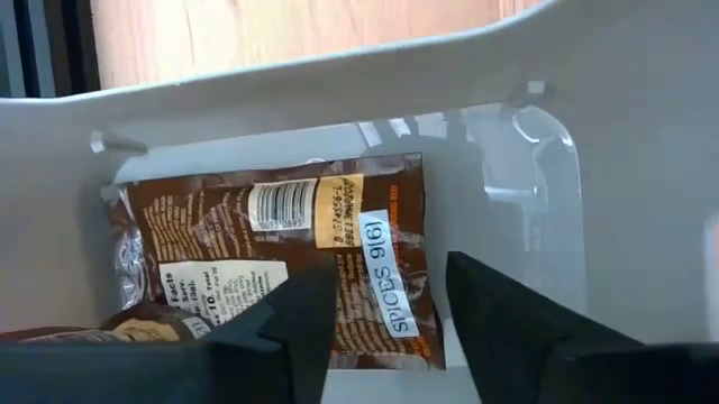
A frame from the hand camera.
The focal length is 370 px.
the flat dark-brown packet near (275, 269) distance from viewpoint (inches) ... 4.7
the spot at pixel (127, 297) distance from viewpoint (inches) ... 5.6
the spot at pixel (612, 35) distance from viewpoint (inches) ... 4.2
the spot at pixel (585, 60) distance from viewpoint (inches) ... 4.3
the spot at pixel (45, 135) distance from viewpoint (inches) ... 4.3
